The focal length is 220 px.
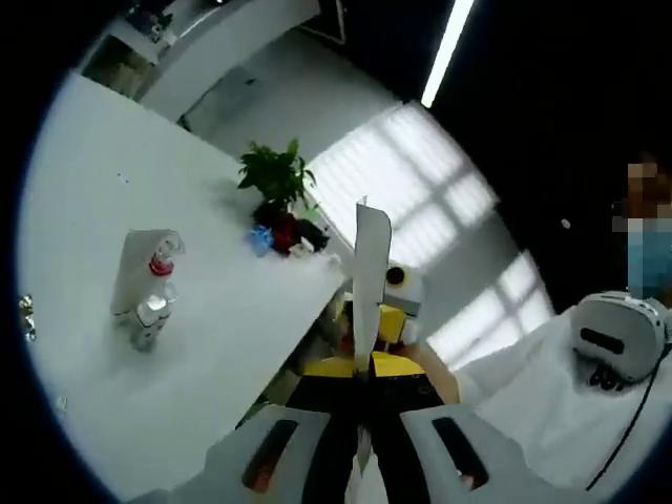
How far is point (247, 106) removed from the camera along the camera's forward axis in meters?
2.08

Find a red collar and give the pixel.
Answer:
(158, 264)

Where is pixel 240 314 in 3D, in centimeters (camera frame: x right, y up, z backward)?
(-28.2, -13.5, -47.2)

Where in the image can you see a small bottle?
(149,320)

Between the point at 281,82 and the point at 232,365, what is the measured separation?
3.08m

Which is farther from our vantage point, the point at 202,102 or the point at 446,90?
the point at 202,102

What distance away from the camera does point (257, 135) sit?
215.4cm

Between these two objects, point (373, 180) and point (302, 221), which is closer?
point (302, 221)

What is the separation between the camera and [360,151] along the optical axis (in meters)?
2.20

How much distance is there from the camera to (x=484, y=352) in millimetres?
2398

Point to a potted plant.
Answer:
(275, 176)

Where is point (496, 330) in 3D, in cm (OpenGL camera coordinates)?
(178.5, -92.7, -236.5)

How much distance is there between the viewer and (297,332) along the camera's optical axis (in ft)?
2.13

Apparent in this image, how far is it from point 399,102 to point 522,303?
118.07 inches

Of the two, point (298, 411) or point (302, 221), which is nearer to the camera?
point (298, 411)

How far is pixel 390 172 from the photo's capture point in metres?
2.23

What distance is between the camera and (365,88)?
211.1 centimetres

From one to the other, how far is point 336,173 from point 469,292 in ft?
6.54

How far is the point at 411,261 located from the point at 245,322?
2.03 metres

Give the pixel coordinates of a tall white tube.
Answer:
(133, 267)

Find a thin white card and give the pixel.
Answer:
[369, 274]

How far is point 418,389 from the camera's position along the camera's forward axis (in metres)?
0.07
